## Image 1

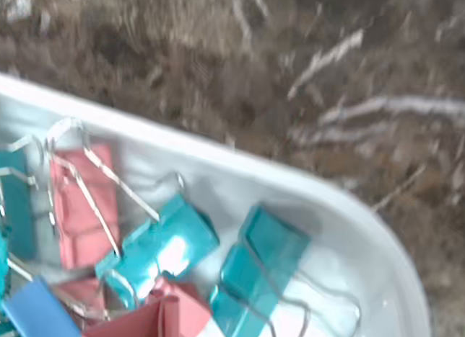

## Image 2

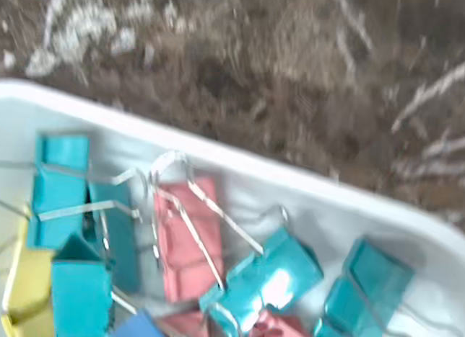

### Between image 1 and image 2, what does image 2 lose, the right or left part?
Right

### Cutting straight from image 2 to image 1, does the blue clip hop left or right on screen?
Left

